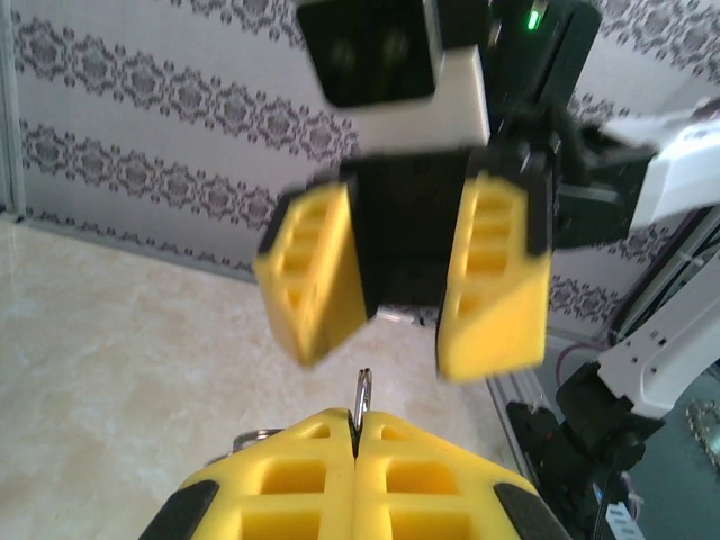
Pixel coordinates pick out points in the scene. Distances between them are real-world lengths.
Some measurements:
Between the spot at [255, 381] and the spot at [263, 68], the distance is 38.9 centimeters.
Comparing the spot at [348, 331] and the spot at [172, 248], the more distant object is the spot at [172, 248].
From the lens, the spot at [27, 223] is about 62.3 centimeters away.
